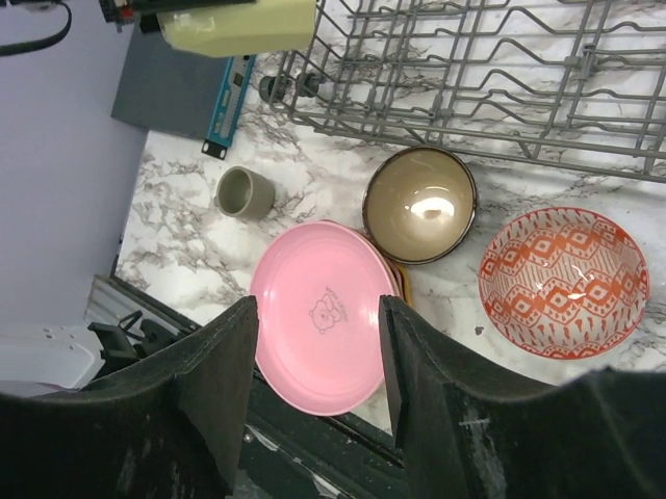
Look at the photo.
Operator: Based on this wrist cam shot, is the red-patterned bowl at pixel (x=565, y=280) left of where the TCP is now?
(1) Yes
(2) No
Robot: (2) No
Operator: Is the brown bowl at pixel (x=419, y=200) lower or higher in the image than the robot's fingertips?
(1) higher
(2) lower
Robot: (1) higher
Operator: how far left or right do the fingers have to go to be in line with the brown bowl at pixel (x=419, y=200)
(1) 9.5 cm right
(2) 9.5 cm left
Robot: (1) 9.5 cm right
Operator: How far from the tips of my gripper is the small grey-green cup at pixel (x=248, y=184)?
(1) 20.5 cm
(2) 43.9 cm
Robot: (2) 43.9 cm
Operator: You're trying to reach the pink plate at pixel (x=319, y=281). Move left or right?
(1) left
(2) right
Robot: (1) left
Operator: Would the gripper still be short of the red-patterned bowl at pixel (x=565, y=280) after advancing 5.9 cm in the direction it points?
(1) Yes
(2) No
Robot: (1) Yes
